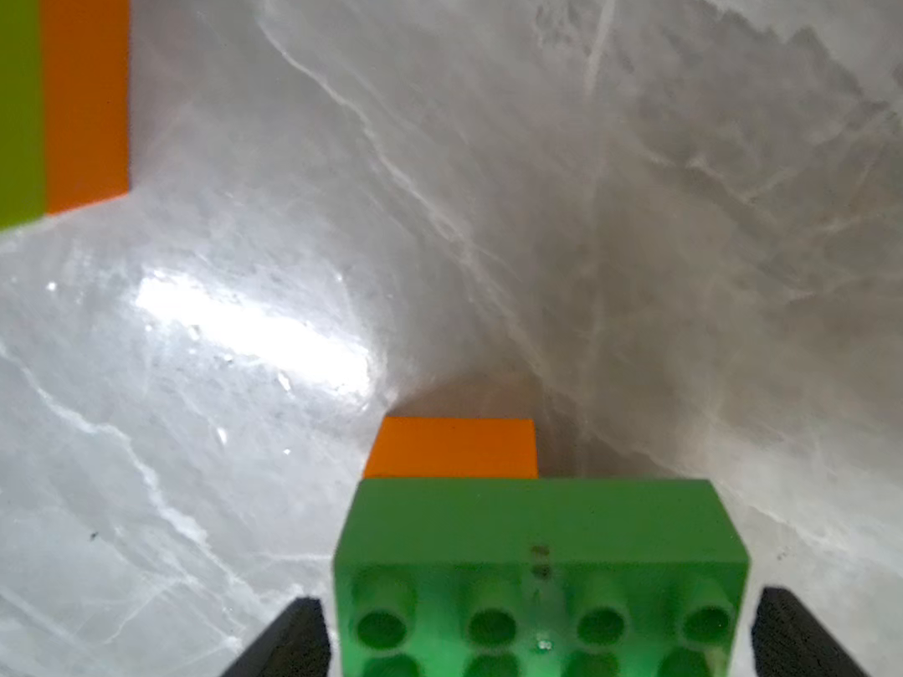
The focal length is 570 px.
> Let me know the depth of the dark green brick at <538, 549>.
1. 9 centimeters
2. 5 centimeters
1
